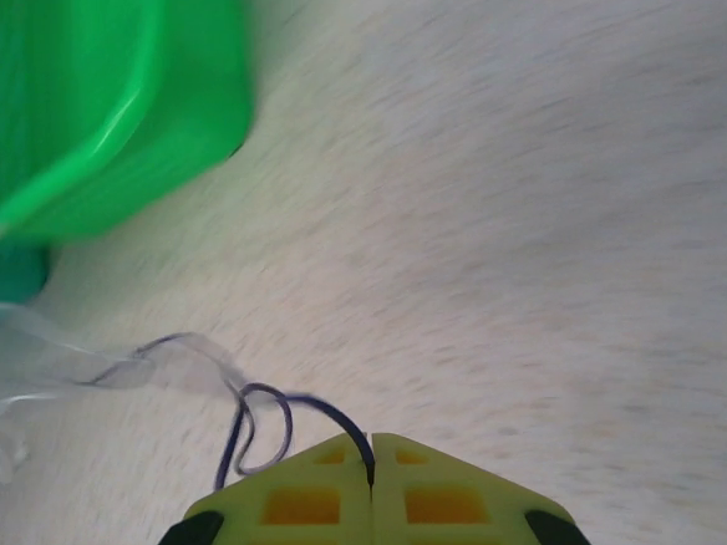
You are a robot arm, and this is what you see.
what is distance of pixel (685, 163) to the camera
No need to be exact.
It's about 18 centimetres away.
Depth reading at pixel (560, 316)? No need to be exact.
Around 20 centimetres.
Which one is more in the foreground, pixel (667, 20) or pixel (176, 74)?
Pixel (667, 20) is closer to the camera.
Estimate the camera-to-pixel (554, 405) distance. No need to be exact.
That's 19 centimetres.
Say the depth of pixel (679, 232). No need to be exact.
The camera is 18 centimetres from pixel (679, 232).
